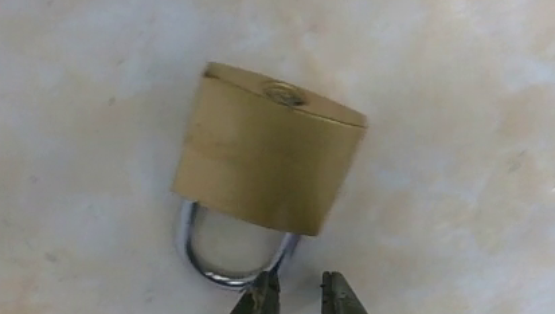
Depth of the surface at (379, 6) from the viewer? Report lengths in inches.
5.1 inches
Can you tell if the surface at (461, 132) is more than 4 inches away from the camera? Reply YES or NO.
YES
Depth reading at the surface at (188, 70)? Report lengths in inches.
5.4 inches
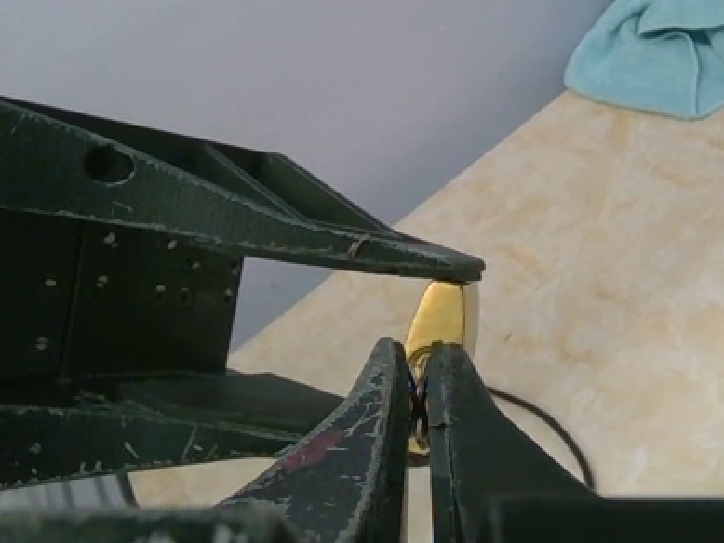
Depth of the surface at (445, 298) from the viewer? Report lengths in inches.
6.7 inches
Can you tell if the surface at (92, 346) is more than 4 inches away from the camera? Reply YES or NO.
YES
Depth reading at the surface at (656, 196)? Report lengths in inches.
25.7 inches
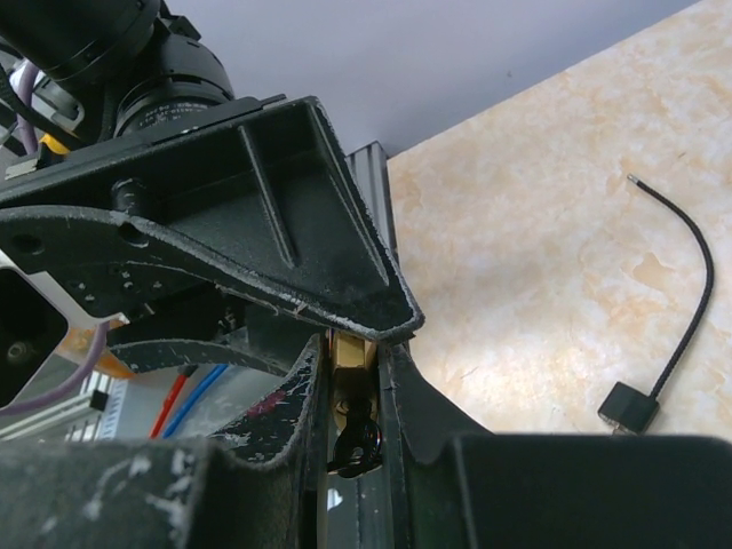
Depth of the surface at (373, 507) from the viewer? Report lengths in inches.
17.8 inches
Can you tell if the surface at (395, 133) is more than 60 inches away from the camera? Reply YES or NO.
NO
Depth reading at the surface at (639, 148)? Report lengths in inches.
19.9 inches
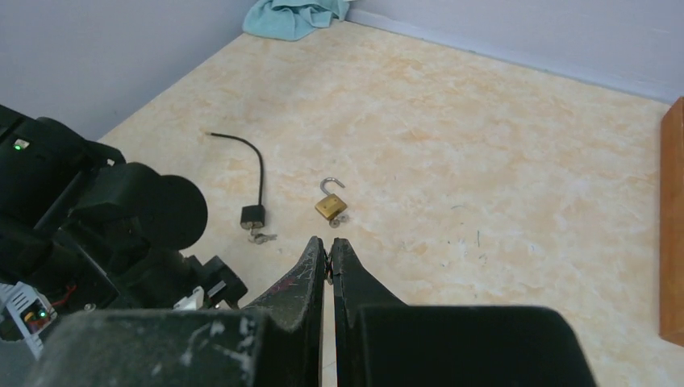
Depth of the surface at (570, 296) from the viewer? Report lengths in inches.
15.8 inches
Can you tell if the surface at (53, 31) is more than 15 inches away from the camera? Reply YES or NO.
YES
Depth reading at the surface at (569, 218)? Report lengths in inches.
18.0 inches
